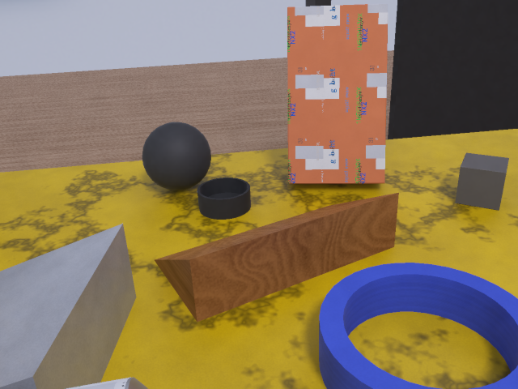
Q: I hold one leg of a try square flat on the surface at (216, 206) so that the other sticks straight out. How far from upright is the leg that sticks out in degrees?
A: 90 degrees
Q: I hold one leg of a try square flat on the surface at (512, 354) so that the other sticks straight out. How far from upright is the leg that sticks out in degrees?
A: 90 degrees
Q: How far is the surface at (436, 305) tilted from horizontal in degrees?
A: 90 degrees
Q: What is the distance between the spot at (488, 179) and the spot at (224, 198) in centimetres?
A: 19.1 cm
